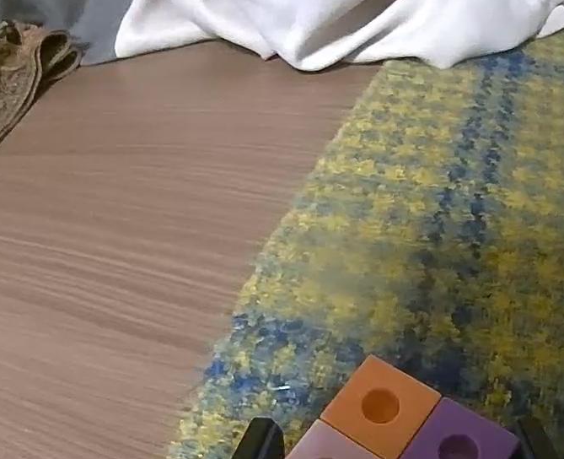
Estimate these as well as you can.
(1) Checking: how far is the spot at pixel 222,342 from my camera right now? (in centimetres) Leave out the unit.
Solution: 18.7
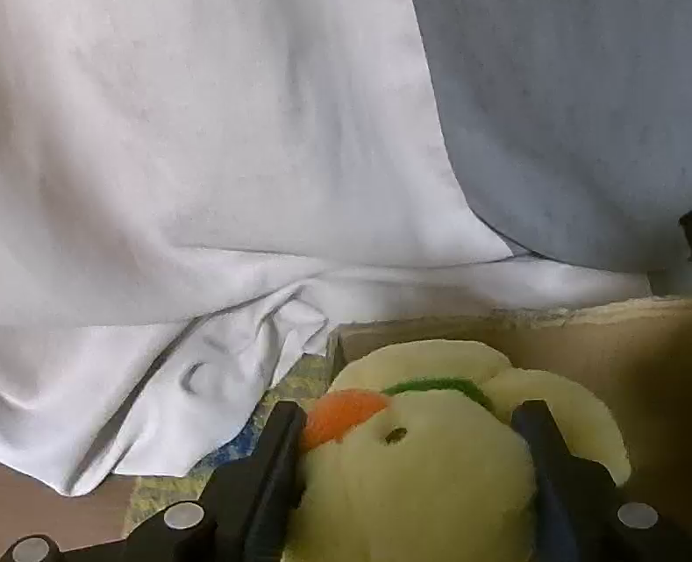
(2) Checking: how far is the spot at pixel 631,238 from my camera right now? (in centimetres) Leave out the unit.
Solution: 33.3
